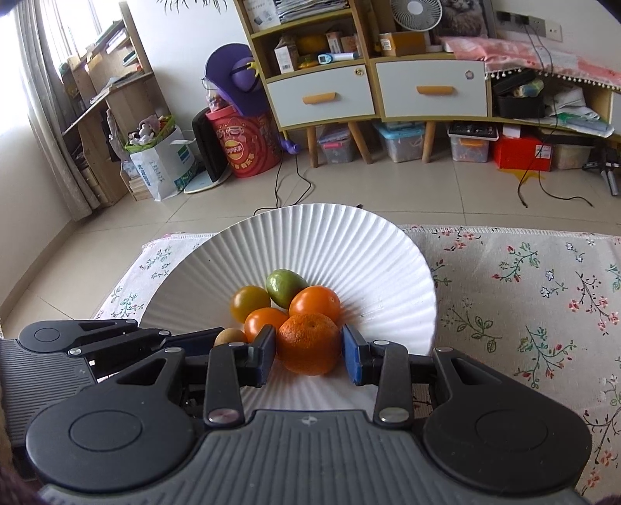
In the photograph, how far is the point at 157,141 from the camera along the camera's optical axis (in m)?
1.158

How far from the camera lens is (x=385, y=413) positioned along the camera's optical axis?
0.180ft

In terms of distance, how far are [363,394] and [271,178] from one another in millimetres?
1104

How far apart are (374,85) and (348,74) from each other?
0.286ft

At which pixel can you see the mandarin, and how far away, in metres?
(309, 342), 0.137 metres

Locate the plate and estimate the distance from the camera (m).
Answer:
(330, 241), 0.218 m

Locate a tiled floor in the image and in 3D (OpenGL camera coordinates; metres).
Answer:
[388, 187], at (0.260, 0.248, -0.887)

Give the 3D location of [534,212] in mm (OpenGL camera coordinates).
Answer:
(645, 146, -629)

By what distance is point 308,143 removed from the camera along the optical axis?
1.036m

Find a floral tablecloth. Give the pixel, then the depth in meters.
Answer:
[524,311], 0.156 meters

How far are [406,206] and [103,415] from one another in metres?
0.848

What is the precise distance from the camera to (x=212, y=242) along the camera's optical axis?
0.243 metres

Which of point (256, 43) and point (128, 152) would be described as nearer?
point (256, 43)

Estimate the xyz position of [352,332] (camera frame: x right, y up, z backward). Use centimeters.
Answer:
(2.0, -3.1, -12.7)

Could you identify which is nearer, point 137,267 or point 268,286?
point 268,286

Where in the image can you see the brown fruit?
(229, 336)

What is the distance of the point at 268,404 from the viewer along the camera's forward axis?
0.147m

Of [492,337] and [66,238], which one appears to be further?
[66,238]

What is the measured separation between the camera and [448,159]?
0.923 metres

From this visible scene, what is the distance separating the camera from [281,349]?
0.143m

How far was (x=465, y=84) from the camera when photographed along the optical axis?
660 millimetres

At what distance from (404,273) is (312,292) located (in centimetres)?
5.6
